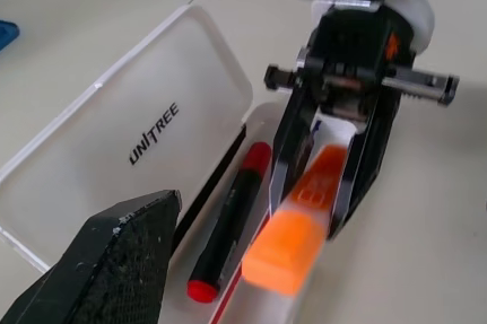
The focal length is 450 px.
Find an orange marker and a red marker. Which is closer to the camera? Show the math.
Orange marker: pixel (278, 262), depth ≈ 19.4 cm
Red marker: pixel (203, 285), depth ≈ 24.6 cm
Depths: 19.4 < 24.6
Closer to the camera: orange marker
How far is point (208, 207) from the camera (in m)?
0.302
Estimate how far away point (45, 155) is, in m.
0.214
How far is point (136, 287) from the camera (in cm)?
7.5
